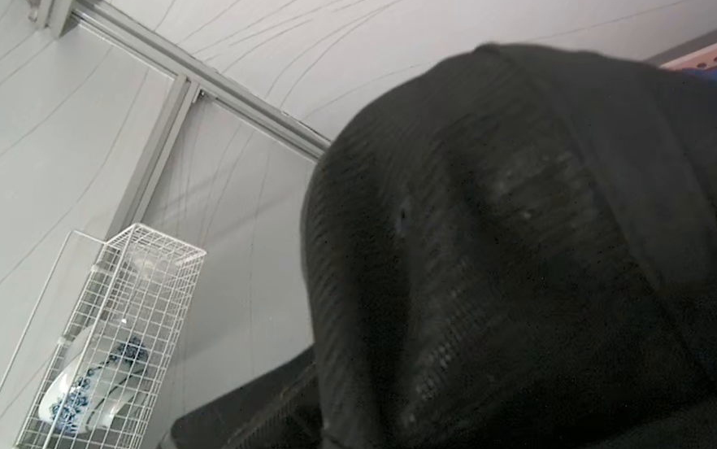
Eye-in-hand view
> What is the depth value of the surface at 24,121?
From the viewpoint of this photo, the surface at 24,121 is 69.5 cm away.
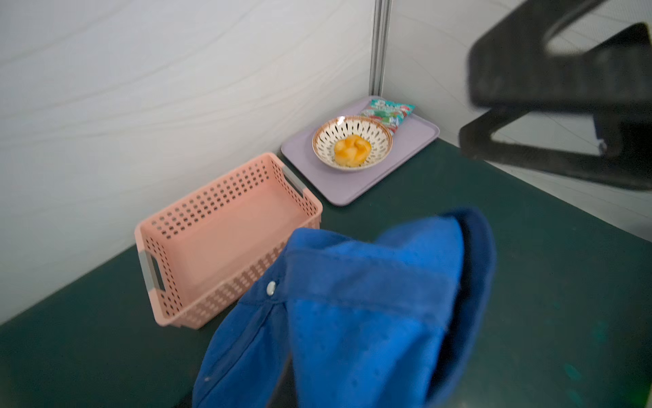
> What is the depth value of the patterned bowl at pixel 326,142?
From the viewpoint of this photo, the patterned bowl at pixel 326,142 is 60.8 cm away.
